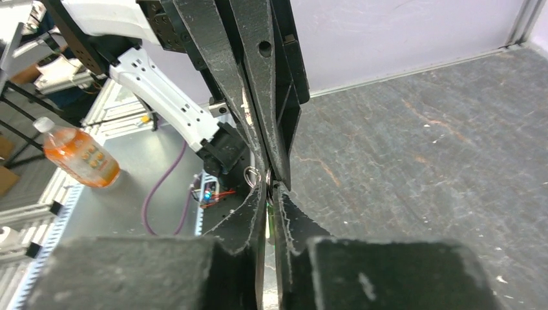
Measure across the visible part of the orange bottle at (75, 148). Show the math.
Real size ≈ 9.4 cm
Edges: (61, 168), (87, 134)
Apparent size = √((87 - 61)² + (168 - 134)²) = 43 px
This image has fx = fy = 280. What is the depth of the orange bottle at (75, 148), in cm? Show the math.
Depth = focal length · real size / apparent size = 280 · 9.4 / 43 = 61.2 cm
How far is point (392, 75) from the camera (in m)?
0.725
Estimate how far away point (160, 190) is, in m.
0.653
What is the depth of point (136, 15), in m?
0.314
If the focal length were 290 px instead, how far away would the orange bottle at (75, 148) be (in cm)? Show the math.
Depth = focal length · real size / apparent size = 290 · 9.4 / 43 = 63.4 cm
